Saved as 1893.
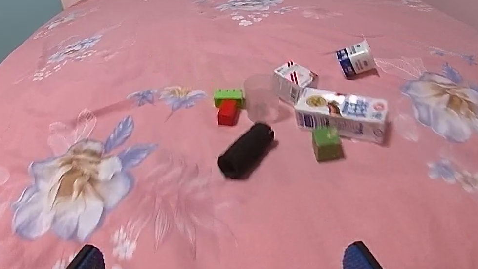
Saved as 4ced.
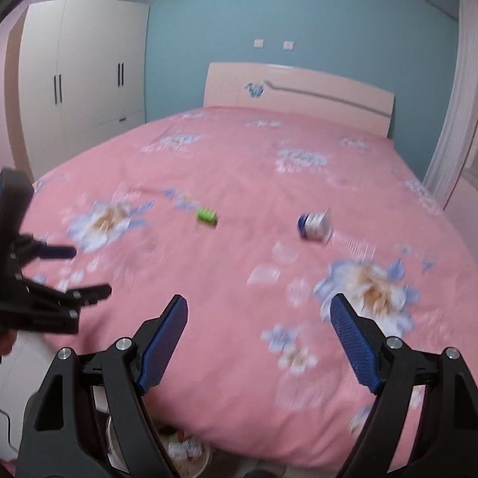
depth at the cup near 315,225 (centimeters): 45.0
